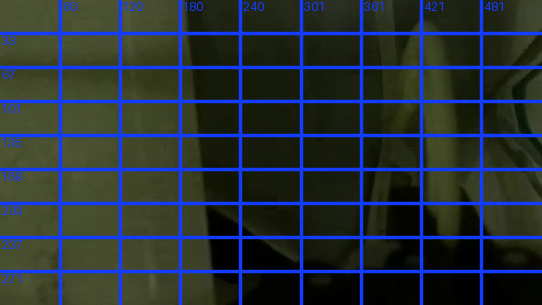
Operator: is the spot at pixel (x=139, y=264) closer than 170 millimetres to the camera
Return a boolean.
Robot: false
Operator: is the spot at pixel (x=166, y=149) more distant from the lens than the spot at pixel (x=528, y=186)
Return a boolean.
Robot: false
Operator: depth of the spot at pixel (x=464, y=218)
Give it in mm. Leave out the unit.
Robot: 146
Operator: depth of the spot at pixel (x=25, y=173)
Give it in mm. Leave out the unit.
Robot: 216
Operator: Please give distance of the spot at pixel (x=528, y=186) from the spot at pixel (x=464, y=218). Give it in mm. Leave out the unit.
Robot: 540
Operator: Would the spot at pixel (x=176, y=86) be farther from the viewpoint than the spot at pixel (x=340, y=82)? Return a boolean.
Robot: false
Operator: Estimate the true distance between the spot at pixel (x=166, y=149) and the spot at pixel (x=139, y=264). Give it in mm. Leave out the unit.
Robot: 43
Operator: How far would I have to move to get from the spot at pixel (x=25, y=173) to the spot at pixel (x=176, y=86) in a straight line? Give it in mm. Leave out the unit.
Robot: 68
